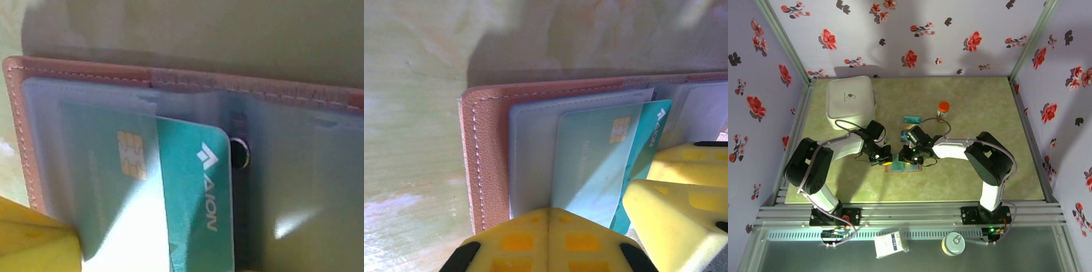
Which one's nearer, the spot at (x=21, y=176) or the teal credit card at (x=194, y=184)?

teal credit card at (x=194, y=184)

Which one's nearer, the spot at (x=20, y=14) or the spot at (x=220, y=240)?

spot at (x=220, y=240)

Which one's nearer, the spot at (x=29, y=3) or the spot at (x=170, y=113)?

spot at (x=170, y=113)

